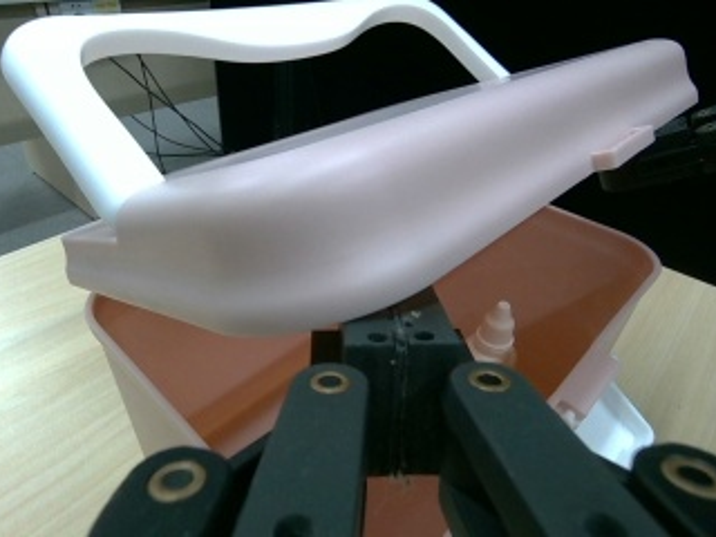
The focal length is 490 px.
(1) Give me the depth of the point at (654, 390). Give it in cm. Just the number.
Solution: 33.7
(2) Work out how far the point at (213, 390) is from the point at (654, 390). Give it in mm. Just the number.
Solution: 291
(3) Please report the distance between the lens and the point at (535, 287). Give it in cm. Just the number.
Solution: 29.1
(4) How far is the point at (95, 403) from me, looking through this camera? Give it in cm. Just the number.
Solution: 29.3
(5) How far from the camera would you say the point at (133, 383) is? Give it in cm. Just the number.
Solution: 16.0
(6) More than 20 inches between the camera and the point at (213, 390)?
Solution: Nope
